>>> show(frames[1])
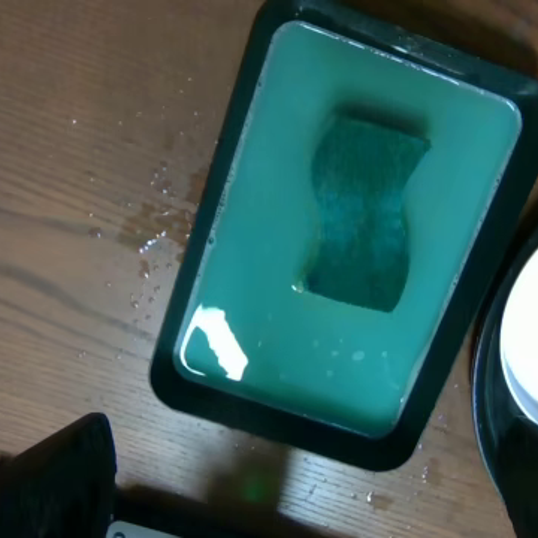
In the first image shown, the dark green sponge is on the right.
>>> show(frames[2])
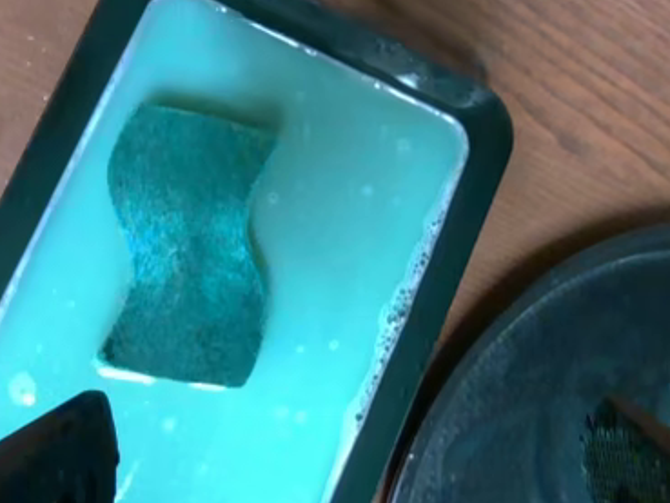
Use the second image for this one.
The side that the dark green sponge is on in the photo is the left.
